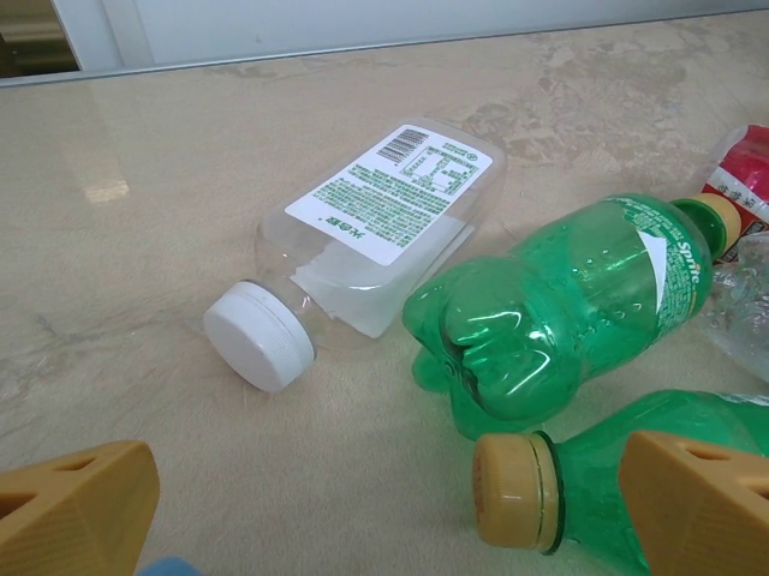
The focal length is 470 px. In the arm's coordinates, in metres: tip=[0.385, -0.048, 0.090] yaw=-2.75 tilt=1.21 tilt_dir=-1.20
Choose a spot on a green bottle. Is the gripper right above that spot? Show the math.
Green bottle: pixel (517, 327)
Spot straight below the gripper: (372, 553)
Offset right in the image ≈ 0.043 m
Offset up in the image ≈ 0.052 m
Image right, in the arm's axes = (cos(yaw), sin(yaw)) = (cos(-2.75), sin(-2.75)) = (-0.924, -0.382)
Image up, in the arm's axes = (-sin(yaw), cos(yaw)) = (0.382, -0.924)
Move = offset right · image right + offset up · image up = 0.043 · (-0.924, -0.382) + 0.052 · (0.382, -0.924) = (-0.020, -0.064) m
Target = tip + move = (0.385, -0.048) + (-0.020, -0.064) = (0.365, -0.112) m
Length of the move = √((-0.020)² + (-0.064)²) = 0.067 m
Lined up (within 0.02 m)? 0.067 ≥ 0.02, so no
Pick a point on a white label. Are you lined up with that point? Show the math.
White label: pixel (388, 197)
Spot straight below the gripper: (372, 553)
Offset right in the image ≈ 0.004 m
Offset up in the image ≈ 0.129 m
Image right, in the arm's axes = (cos(yaw), sin(yaw)) = (cos(-2.75), sin(-2.75)) = (-0.924, -0.382)
Image up, in the arm's axes = (-sin(yaw), cos(yaw)) = (0.382, -0.924)
Move = offset right · image right + offset up · image up = 0.004 · (-0.924, -0.382) + 0.129 · (0.382, -0.924) = (0.046, -0.121) m
Target = tip + move = (0.385, -0.048) + (0.046, -0.121) = (0.431, -0.169) m
Length of the move = √(0.046² + (-0.121)²) = 0.129 m
Lined up (within 0.02 m)? 0.129 ≥ 0.02, so no
